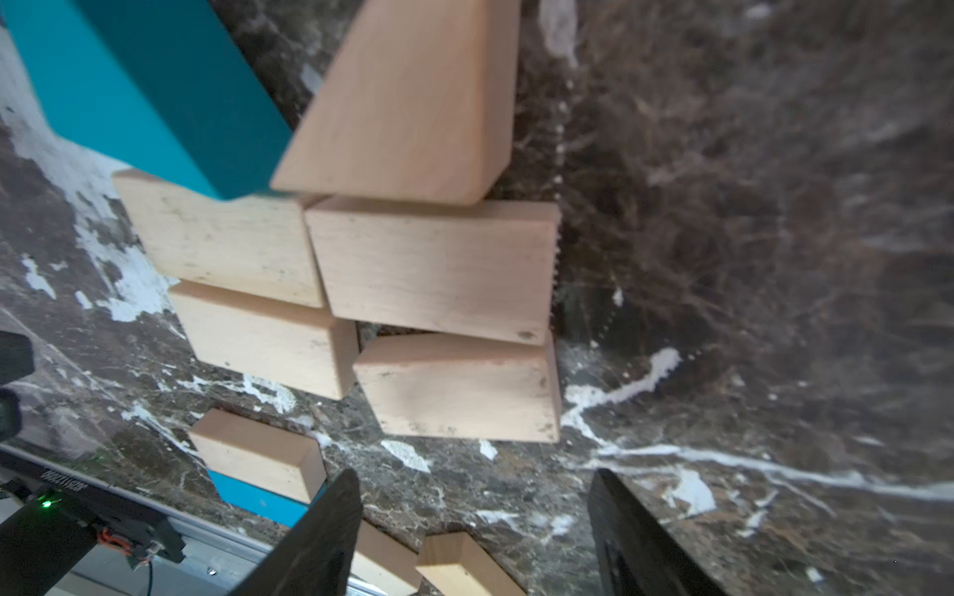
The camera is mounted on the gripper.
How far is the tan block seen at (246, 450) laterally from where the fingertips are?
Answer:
4.1 in to the left, approximately.
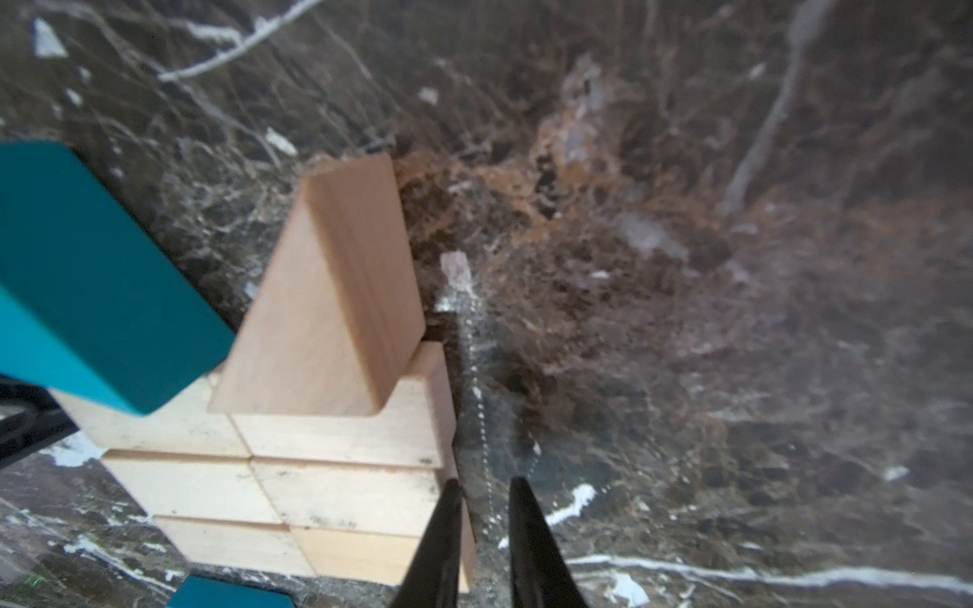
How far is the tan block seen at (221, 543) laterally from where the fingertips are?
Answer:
3.9 in to the left, approximately.
